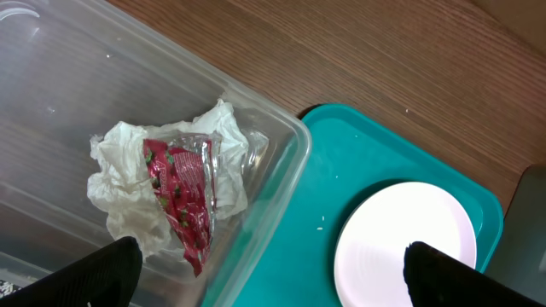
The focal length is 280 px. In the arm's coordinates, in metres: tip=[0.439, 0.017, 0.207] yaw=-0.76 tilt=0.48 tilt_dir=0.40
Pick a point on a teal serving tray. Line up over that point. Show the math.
Teal serving tray: pixel (363, 159)
Spot straight below the gripper: (235, 184)
Offset right in the picture ≈ 0.153 m
Offset up in the picture ≈ 0.024 m
Picture right, in the arm's axes = (cos(yaw), sin(yaw)) = (cos(-0.76), sin(-0.76)) = (0.725, -0.689)
Picture up, in the arm's axes = (-sin(yaw), cos(yaw)) = (0.689, 0.725)
Move = offset right * picture right + offset up * picture up = 0.153 * (0.725, -0.689) + 0.024 * (0.689, 0.725) = (0.127, -0.088) m
Goal = tip + move = (0.439, 0.017) + (0.127, -0.088) = (0.566, -0.071) m
Length of the move = sqrt(0.127^2 + (-0.088)^2) = 0.155 m
Lined up before moving (within 0.02 m)? 0.155 >= 0.02, so no
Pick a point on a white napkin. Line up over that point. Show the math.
White napkin: pixel (120, 192)
Spot straight below the gripper: (235, 184)
Offset right in the picture ≈ -0.101 m
Offset up in the picture ≈ -0.005 m
Picture right, in the arm's axes = (cos(yaw), sin(yaw)) = (cos(-0.76), sin(-0.76)) = (0.725, -0.689)
Picture up, in the arm's axes = (-sin(yaw), cos(yaw)) = (0.689, 0.725)
Move = offset right * picture right + offset up * picture up = -0.101 * (0.725, -0.689) + (-0.005) * (0.689, 0.725) = (-0.077, 0.066) m
Goal = tip + move = (0.439, 0.017) + (-0.077, 0.066) = (0.362, 0.083) m
Length of the move = sqrt((-0.077)^2 + 0.066^2) = 0.101 m
Lined up before moving (within 0.02 m)? 0.101 >= 0.02, so no
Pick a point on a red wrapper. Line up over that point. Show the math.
Red wrapper: pixel (181, 160)
Spot straight below the gripper: (235, 184)
Offset right in the picture ≈ -0.047 m
Offset up in the picture ≈ 0.024 m
Picture right, in the arm's axes = (cos(yaw), sin(yaw)) = (cos(-0.76), sin(-0.76)) = (0.725, -0.689)
Picture up, in the arm's axes = (-sin(yaw), cos(yaw)) = (0.689, 0.725)
Move = offset right * picture right + offset up * picture up = -0.047 * (0.725, -0.689) + 0.024 * (0.689, 0.725) = (-0.018, 0.050) m
Goal = tip + move = (0.439, 0.017) + (-0.018, 0.050) = (0.421, 0.067) m
Length of the move = sqrt((-0.018)^2 + 0.050^2) = 0.053 m
Lined up before moving (within 0.02 m)? 0.053 >= 0.02, so no
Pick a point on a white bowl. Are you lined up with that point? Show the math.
White bowl: pixel (412, 212)
Spot straight below the gripper: (235, 184)
Offset right in the picture ≈ 0.218 m
Offset up in the picture ≈ -0.041 m
Picture right, in the arm's axes = (cos(yaw), sin(yaw)) = (cos(-0.76), sin(-0.76)) = (0.725, -0.689)
Picture up, in the arm's axes = (-sin(yaw), cos(yaw)) = (0.689, 0.725)
Move = offset right * picture right + offset up * picture up = 0.218 * (0.725, -0.689) + (-0.041) * (0.689, 0.725) = (0.130, -0.180) m
Goal = tip + move = (0.439, 0.017) + (0.130, -0.180) = (0.569, -0.163) m
Length of the move = sqrt(0.130^2 + (-0.180)^2) = 0.222 m
Lined up (within 0.02 m)? 0.222 >= 0.02, so no
